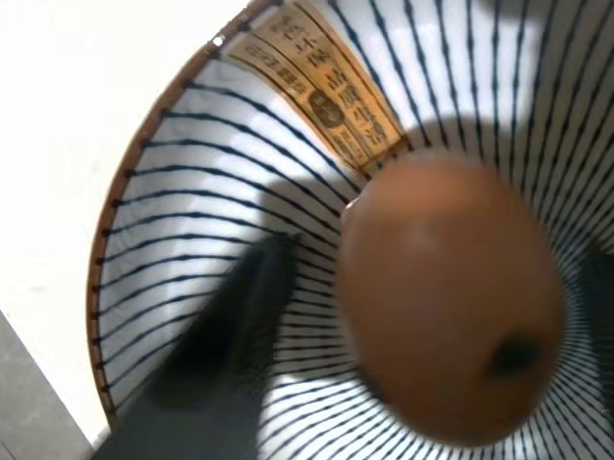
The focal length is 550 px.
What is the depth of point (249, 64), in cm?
10.1
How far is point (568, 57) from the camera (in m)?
0.105
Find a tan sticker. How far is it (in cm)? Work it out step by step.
Location: (293, 51)
Edges: (301, 115), (354, 55)
Size in the image = √((354 − 301)² + (115 − 55)²) = 80 px
True size ≈ 1.5 cm
Depth = focal length × true size ÷ size in the image = 550 × 1.5 ÷ 80 = 10.3 cm
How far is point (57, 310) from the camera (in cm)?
13.6
